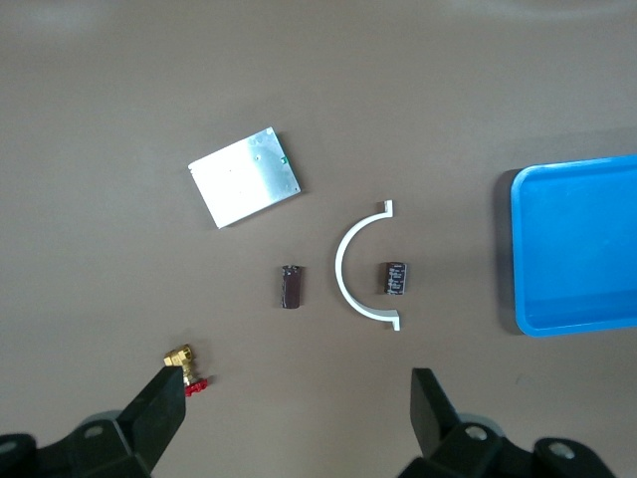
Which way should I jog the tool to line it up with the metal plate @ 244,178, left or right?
Pretty sure it's left.
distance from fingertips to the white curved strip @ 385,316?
17.5 in, roughly.
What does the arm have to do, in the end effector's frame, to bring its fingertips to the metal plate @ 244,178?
The TCP reaches the metal plate @ 244,178 after a tool-frame translation of 3.9 in to the left, 4.7 in up and 15.4 in forward.
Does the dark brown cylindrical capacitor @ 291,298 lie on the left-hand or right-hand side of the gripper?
Left, that's it.
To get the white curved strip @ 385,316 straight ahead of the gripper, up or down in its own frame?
For pointing at the white curved strip @ 385,316, the required vertical shift in the gripper frame is down.
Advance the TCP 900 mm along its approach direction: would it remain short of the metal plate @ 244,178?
No
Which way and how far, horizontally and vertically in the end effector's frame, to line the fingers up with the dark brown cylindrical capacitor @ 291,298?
You'd move 1.4 in to the left and 2.2 in down.
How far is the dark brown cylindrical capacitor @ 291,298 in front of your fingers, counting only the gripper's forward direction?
Roughly 16.2 in ahead of the tips.
